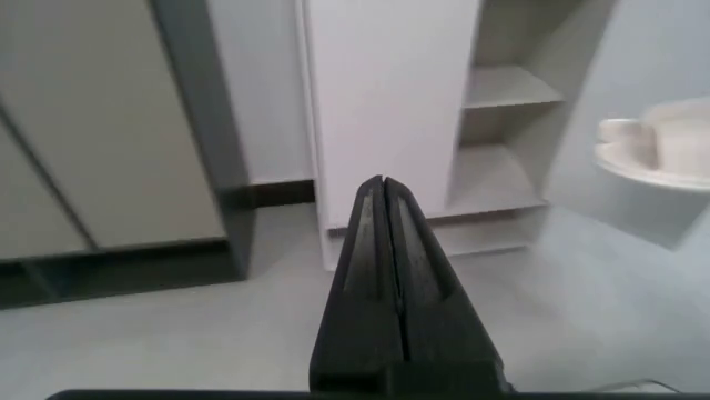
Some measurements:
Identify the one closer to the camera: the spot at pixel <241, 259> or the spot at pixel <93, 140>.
The spot at pixel <93, 140>.
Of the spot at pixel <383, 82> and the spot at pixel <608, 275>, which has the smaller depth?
The spot at pixel <383, 82>.
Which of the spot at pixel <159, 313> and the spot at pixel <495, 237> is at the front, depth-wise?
The spot at pixel <159, 313>.
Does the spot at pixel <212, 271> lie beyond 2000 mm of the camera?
No.
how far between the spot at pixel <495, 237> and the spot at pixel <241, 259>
646 mm.
